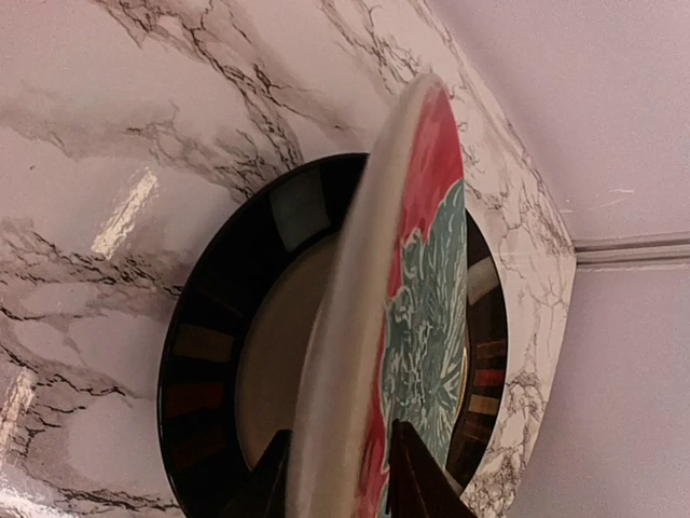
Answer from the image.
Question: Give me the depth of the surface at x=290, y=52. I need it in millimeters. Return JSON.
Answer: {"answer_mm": 174}

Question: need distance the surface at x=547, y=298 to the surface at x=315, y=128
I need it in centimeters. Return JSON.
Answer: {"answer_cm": 32}

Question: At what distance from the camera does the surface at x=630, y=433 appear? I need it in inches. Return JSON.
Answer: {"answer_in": 11}

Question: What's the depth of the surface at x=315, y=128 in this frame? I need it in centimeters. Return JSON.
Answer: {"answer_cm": 18}

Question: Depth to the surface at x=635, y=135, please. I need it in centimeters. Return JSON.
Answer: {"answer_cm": 28}

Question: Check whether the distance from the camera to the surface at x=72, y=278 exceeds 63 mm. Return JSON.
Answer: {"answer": true}

